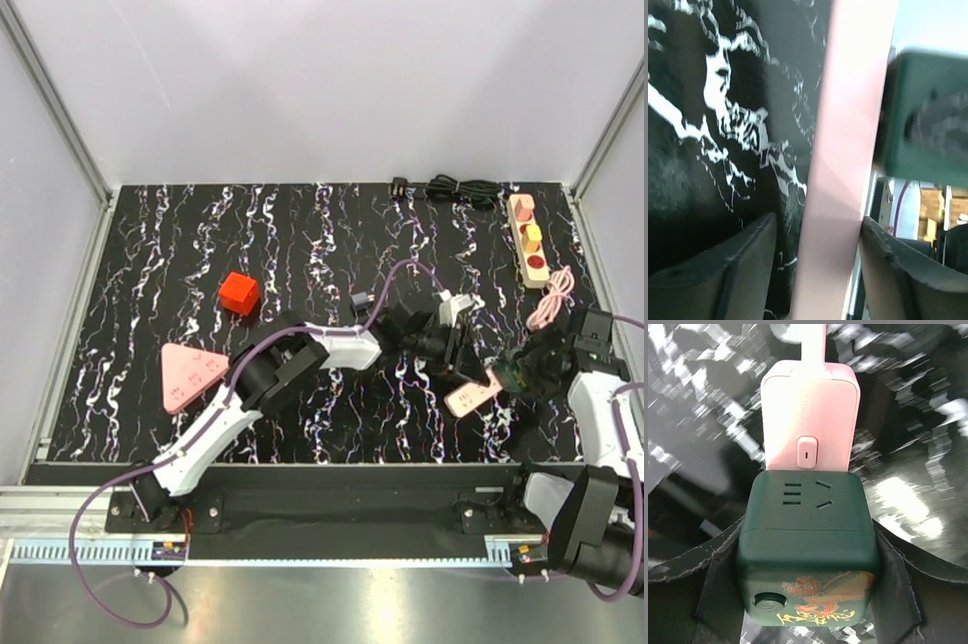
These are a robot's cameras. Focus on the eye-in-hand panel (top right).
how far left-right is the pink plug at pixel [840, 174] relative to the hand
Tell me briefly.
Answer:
1.1 cm right, more or less.
